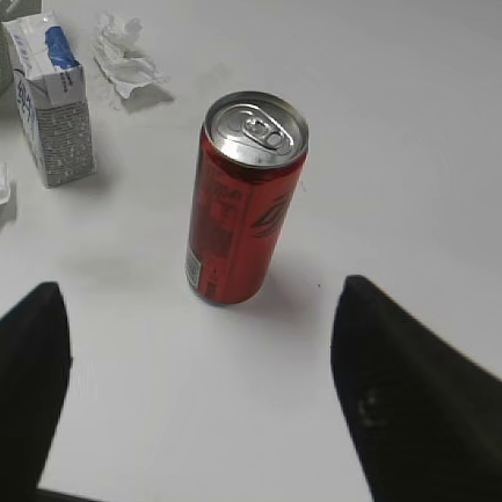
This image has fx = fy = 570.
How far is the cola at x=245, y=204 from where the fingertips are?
~6.6 in.
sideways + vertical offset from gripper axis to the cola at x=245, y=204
0.9 in to the right / 1.7 in down.
